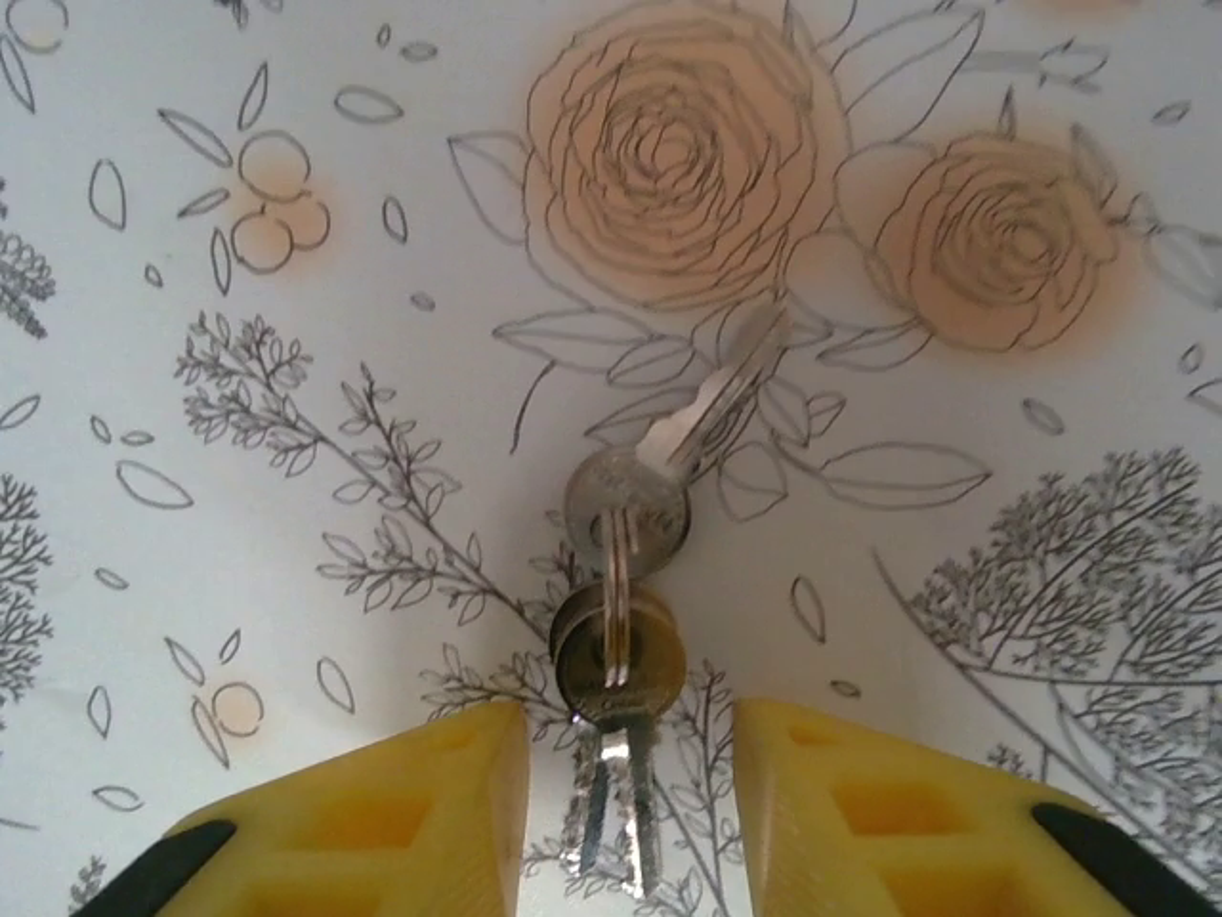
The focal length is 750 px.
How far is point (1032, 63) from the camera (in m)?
0.090
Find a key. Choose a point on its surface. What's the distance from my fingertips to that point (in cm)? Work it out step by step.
Where the fingertips would meet: pixel (631, 732), depth ≈ 9.4 cm
Key: pixel (669, 449), depth ≈ 9.5 cm
Forward = object depth − fingertip depth = 9.5 − 9.4 = 0.1 cm
Right of the fingertips ≈ 0.5 cm
Down from the fingertips ≈ -3.6 cm
Distance = √(forward² + right² + down²) = √(0.1² + 0.5² + (-3.6)²) = 3.6 cm
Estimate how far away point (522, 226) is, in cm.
9.5
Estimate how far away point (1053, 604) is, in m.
0.093
